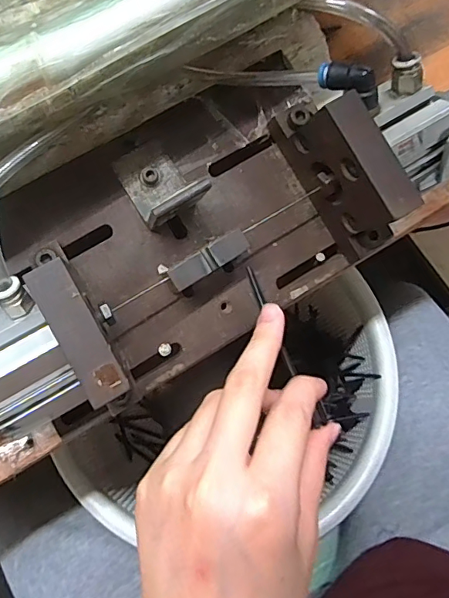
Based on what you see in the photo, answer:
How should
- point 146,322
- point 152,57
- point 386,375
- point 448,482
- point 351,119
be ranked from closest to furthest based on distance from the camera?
point 152,57
point 351,119
point 146,322
point 448,482
point 386,375

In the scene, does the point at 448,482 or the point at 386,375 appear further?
the point at 386,375

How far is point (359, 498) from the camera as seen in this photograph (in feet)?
1.56

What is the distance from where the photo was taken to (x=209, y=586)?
181 millimetres

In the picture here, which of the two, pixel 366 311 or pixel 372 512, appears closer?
pixel 372 512

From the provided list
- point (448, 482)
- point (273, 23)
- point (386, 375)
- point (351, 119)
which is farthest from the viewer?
point (386, 375)

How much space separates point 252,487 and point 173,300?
0.457 feet

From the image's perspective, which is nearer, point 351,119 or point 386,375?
point 351,119

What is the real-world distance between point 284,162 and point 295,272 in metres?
0.07

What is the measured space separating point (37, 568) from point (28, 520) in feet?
0.13

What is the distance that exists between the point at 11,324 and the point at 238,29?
0.625ft

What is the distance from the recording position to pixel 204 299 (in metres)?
0.30

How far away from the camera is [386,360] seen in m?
0.51

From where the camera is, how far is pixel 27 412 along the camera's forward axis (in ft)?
0.79

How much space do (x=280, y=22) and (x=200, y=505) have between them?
314 millimetres

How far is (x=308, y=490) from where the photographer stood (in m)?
0.22

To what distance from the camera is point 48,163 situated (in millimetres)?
293

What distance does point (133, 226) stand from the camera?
0.29m

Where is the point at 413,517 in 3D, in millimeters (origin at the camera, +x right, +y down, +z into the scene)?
(152, 176, 434)

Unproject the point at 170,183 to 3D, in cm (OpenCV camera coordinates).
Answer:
(-3.5, -7.3, 29.0)

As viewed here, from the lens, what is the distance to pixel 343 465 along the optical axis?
0.51m

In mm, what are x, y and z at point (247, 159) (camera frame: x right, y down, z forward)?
(14, -93, 308)

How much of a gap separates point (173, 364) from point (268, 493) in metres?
0.13
